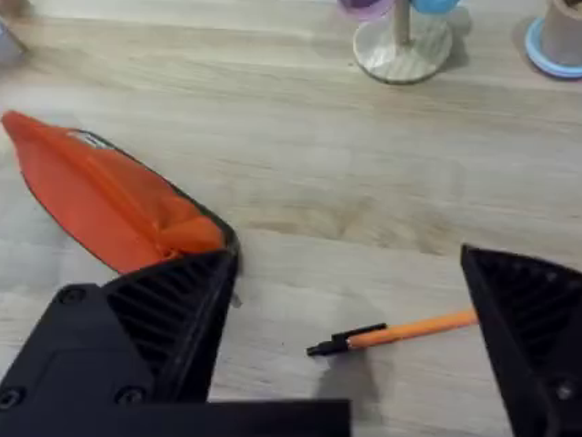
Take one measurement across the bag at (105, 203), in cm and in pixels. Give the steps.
Actual size: about 8.5 cm
Edges: (78, 242), (136, 160)
Size in the image = sqrt((136 - 78)^2 + (242 - 160)^2) = 100 px
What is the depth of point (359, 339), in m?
0.384
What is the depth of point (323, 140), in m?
0.475
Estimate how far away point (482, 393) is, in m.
0.367
